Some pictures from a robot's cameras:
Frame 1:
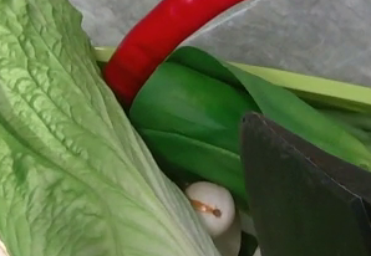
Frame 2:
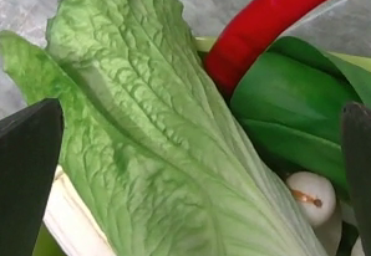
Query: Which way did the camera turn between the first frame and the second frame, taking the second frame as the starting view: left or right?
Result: right
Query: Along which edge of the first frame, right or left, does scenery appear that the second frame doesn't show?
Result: right
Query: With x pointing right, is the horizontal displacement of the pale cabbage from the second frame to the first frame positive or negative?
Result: negative
